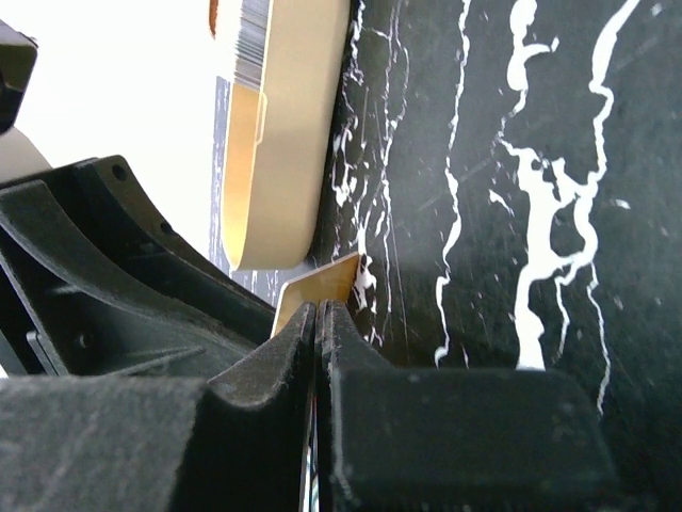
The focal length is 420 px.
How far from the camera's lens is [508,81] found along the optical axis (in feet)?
0.389

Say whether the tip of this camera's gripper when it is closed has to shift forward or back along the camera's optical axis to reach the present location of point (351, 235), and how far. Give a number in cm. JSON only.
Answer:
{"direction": "forward", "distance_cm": 6.1}

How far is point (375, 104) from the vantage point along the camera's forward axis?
191mm

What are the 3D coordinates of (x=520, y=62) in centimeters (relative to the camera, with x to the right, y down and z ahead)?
(4.9, -5.4, 11.5)

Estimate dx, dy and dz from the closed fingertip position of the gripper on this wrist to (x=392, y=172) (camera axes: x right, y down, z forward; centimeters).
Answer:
(2.9, -5.3, 2.6)

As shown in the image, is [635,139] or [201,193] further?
[201,193]

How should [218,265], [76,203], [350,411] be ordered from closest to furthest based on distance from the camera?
[350,411]
[76,203]
[218,265]

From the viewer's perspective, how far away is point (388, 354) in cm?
17.5

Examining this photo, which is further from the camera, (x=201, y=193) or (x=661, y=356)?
(x=201, y=193)

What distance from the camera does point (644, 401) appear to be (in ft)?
0.274

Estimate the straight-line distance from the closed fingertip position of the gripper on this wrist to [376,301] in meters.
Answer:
0.042

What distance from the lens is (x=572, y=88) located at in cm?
10.0

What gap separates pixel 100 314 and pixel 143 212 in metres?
0.049

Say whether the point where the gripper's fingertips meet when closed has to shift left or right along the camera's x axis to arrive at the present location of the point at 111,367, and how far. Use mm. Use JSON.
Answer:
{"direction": "left", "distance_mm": 84}

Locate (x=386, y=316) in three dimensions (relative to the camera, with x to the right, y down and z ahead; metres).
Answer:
(0.019, 0.024, 0.176)

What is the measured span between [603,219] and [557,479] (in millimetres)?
80

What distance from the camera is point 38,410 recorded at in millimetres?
31

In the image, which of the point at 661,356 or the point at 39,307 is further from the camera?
the point at 39,307

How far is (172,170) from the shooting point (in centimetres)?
73.4

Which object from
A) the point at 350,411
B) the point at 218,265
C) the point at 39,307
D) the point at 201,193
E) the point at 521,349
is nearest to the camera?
the point at 350,411

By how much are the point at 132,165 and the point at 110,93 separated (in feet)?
0.390

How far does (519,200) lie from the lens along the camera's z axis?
114mm

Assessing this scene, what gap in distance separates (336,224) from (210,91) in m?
0.621

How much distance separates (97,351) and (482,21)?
0.182 m

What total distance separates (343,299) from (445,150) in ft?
0.304

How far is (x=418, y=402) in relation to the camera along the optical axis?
33 mm

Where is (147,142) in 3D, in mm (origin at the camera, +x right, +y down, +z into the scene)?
(-333, -201, 714)
